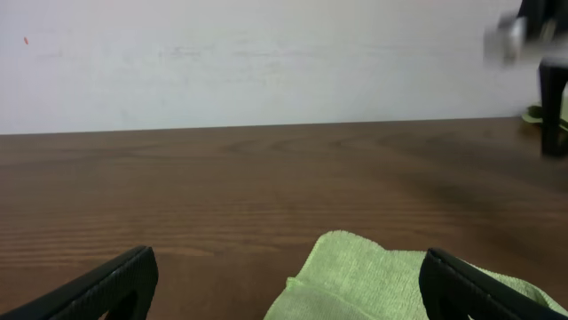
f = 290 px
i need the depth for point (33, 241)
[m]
Depth: 0.330 m.
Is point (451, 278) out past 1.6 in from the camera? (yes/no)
yes
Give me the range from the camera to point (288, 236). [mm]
The depth is 344 mm.
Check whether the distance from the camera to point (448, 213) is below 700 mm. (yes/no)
yes
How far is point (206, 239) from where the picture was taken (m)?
Point (206, 239) sits about 0.339 m away.
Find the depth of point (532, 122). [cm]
Close to 64.5 cm.
